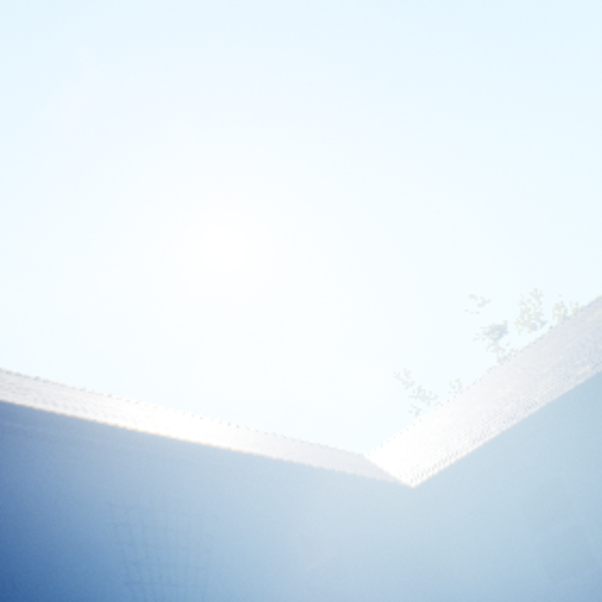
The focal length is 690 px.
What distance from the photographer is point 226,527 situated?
9049 mm

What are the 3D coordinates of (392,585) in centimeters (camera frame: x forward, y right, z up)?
(1031, 146, -446)

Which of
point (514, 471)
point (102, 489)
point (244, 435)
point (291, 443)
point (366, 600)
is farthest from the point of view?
point (291, 443)

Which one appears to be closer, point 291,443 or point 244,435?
point 244,435

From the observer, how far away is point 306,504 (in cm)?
1022

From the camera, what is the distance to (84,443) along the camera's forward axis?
8417 millimetres

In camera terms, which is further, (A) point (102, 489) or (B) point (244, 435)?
(B) point (244, 435)

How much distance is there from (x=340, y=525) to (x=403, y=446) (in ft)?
22.1

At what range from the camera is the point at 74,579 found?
742 centimetres

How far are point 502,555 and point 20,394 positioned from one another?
7356 millimetres

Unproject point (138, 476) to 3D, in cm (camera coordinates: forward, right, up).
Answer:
(870, -195, -222)

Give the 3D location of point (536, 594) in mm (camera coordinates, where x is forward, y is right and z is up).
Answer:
(9527, 3495, -4359)

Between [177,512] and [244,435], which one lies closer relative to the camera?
[177,512]

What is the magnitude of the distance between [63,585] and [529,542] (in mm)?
6502

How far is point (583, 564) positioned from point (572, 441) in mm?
11229

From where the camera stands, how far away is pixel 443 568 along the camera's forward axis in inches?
430

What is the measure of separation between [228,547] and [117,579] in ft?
5.29

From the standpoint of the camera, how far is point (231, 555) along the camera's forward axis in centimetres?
882

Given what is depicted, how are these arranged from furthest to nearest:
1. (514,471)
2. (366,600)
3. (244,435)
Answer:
(244,435), (514,471), (366,600)

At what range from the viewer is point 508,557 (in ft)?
33.0

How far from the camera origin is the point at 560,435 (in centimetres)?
1008

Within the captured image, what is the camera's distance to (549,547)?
19.0 metres

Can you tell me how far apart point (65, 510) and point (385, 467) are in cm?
923
